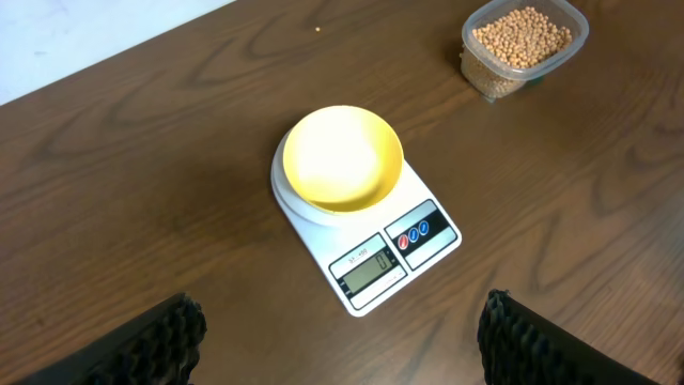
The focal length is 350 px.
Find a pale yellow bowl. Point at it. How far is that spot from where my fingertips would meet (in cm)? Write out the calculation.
Where the fingertips would meet: pixel (341, 315), depth: about 9.5 cm
Pale yellow bowl: pixel (343, 153), depth: about 39.4 cm
Forward = object depth - fingertip depth = 39.4 - 9.5 = 29.9 cm
Right of the fingertips: about 0.0 cm
Down from the fingertips: about -7.8 cm
Distance = sqrt(forward^2 + right^2 + down^2) = sqrt(29.9^2 + 0.0^2 + (-7.8)^2) = 30.9 cm
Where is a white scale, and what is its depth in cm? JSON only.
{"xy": [376, 246], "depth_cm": 37.6}
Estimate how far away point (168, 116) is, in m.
0.451
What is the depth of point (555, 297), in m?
0.384
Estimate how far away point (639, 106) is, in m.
0.494
